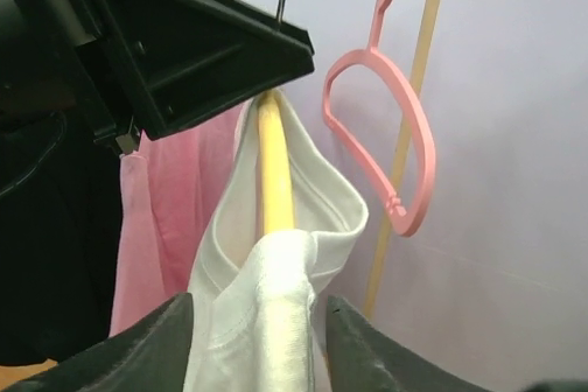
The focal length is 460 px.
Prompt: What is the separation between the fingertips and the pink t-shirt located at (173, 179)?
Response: Close to 28.9 cm.

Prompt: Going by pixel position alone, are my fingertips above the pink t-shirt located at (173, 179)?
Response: No.

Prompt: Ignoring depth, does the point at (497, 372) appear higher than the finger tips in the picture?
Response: No.

